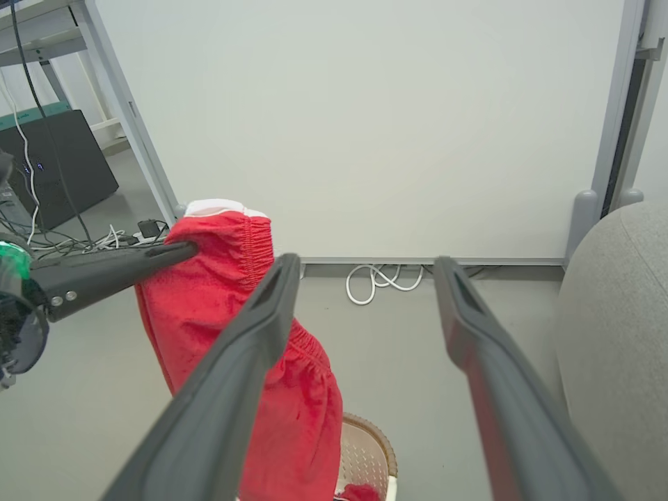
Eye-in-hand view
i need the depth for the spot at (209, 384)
0.067 meters.
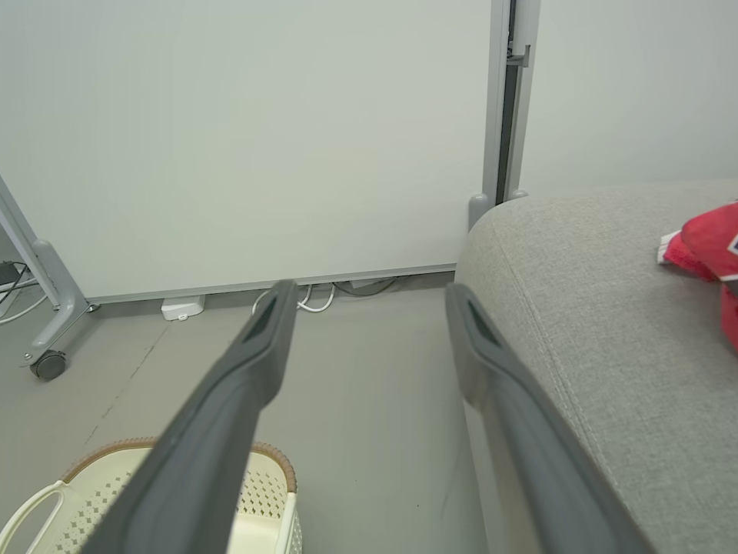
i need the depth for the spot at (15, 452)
0.647 meters.
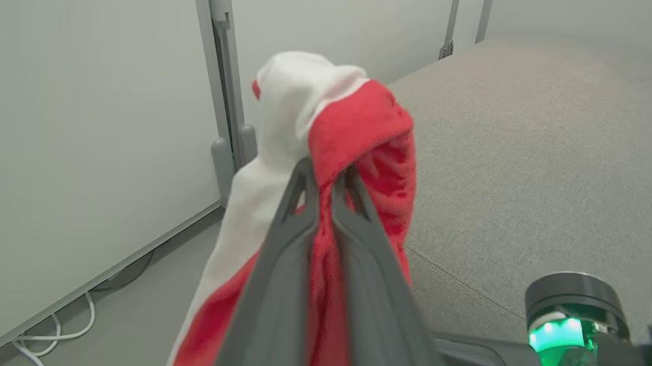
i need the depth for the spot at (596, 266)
0.376 meters.
